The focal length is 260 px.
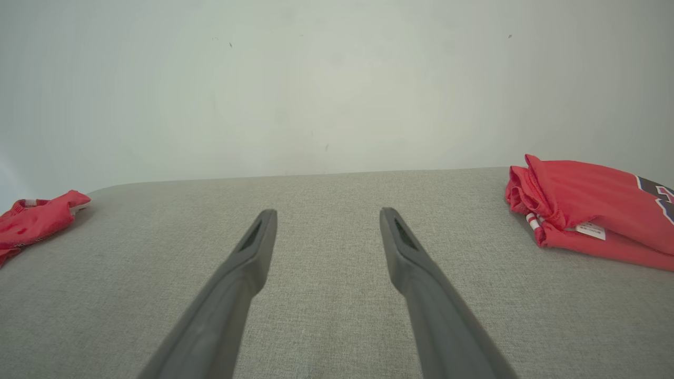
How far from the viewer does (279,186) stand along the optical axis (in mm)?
436

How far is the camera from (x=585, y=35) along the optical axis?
1.489ft

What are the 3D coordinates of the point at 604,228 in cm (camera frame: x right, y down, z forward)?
(26.2, 3.8, 24.2)

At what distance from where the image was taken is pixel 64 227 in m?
0.37

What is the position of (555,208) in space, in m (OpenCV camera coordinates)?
(0.220, 0.019, 0.254)

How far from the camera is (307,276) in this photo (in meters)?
0.25

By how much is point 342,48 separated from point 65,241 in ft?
1.86

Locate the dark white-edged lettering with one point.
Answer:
[655, 191]

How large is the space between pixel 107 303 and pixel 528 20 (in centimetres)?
75.2

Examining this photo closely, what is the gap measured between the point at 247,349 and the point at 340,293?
84mm

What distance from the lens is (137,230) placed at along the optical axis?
0.35 m

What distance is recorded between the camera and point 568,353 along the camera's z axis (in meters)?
0.17

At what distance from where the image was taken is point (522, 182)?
0.991 ft

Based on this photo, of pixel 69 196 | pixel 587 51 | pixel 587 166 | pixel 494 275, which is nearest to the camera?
pixel 494 275

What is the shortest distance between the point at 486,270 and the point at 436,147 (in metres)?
0.41

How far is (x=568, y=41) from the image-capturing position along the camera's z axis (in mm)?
464

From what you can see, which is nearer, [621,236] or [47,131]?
[621,236]

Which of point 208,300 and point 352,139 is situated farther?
point 352,139
